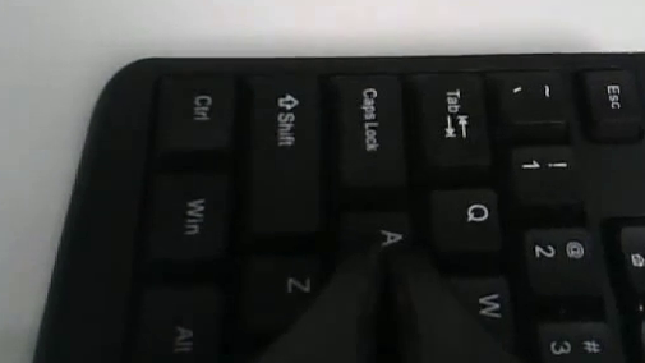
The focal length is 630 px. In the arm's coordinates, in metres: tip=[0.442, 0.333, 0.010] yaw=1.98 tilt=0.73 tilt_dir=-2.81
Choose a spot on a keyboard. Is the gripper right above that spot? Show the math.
Keyboard: pixel (546, 177)
Where the gripper would land: (373, 330)
Error right in the image ~ 0.035 m
Error up in the image ~ 0.031 m
Image right, in the arm's axes = (cos(yaw), sin(yaw)) = (cos(1.98), sin(1.98)) = (-0.398, 0.917)
Image up, in the arm's axes = (-sin(yaw), cos(yaw)) = (-0.917, -0.398)
Move = error right * image right + error up * image up = 0.035 * (-0.398, 0.917) + 0.031 * (-0.917, -0.398) = (-0.042, 0.020) m
Goal = tip + move = (0.442, 0.333) + (-0.042, 0.020) = (0.400, 0.353) m
Distance to move = sqrt((-0.042)**2 + 0.020**2) = 0.047 m
Lined up (within 0.02 m)? 0.047 >= 0.02, so no
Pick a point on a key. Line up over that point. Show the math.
Key: pixel (190, 211)
Where the gripper would land: (373, 330)
Error right in the image ~ -0.040 m
Error up in the image ~ 0.022 m
Image right, in the arm's axes = (cos(yaw), sin(yaw)) = (cos(1.98), sin(1.98)) = (-0.398, 0.917)
Image up, in the arm's axes = (-sin(yaw), cos(yaw)) = (-0.917, -0.398)
Move = error right * image right + error up * image up = -0.040 * (-0.398, 0.917) + 0.022 * (-0.917, -0.398) = (-0.004, -0.045) m
Goal = tip + move = (0.442, 0.333) + (-0.004, -0.045) = (0.438, 0.288) m
Distance to move = sqrt((-0.004)**2 + (-0.045)**2) = 0.045 m
Lined up before moving (within 0.02 m)? 0.045 >= 0.02, so no
